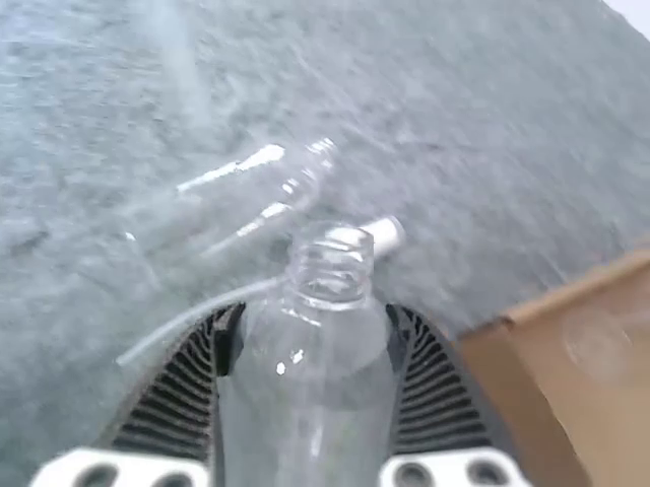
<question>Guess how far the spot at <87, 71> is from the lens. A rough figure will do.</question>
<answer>About 29 cm.</answer>
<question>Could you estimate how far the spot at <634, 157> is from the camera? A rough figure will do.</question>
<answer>About 32 cm.</answer>
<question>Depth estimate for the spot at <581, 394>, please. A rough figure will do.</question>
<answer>About 24 cm.</answer>
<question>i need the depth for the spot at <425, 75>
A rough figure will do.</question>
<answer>About 32 cm.</answer>
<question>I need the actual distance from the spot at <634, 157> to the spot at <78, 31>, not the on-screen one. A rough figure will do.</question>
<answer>About 38 cm.</answer>
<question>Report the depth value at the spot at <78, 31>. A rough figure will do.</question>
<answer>About 30 cm.</answer>
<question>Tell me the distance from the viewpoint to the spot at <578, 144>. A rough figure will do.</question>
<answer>About 31 cm.</answer>
